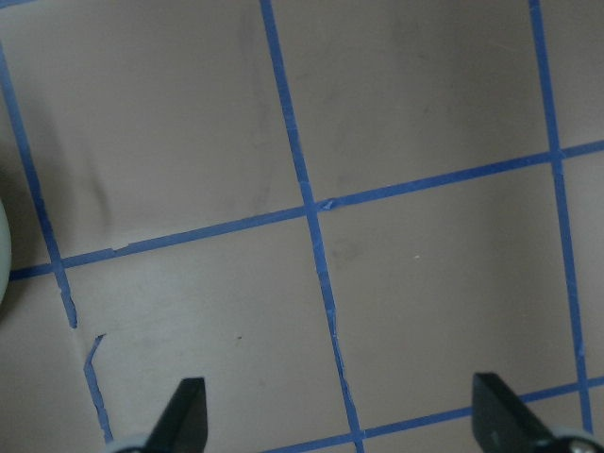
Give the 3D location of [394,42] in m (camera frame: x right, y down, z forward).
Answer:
(0.081, -0.164, 0.389)

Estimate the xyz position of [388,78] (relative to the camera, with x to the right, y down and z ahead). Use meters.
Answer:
(0.076, -0.134, 0.394)

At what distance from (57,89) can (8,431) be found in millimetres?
341

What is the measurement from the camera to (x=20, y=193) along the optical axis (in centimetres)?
40.0

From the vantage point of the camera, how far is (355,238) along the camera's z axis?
1.363 feet

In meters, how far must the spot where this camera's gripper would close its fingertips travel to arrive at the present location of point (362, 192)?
0.27

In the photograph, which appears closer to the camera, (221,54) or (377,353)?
(221,54)

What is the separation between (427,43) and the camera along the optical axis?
0.39 m

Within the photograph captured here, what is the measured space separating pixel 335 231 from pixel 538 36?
25.3 centimetres

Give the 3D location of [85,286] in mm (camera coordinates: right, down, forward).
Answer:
(-207, 56, 415)

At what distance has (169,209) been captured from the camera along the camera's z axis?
1.333 feet

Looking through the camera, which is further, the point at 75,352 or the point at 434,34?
the point at 75,352

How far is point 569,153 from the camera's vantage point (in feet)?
1.34

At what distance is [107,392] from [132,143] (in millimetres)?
245

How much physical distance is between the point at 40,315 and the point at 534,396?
1.633 ft

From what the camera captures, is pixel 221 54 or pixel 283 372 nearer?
pixel 221 54

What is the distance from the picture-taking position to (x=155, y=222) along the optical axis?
0.41 m

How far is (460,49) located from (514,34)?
2.01 inches

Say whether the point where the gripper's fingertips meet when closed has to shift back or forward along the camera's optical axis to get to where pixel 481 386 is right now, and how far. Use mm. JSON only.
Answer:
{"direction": "back", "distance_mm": 23}

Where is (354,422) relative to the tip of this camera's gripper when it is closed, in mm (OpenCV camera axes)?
(40, 140, 285)

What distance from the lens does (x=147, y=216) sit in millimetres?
407

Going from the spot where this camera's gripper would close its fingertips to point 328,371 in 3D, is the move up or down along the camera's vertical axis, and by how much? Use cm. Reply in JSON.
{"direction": "down", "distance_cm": 8.5}

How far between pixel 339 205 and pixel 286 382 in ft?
0.61

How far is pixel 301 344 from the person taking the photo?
431 millimetres

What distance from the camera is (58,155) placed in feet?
1.30
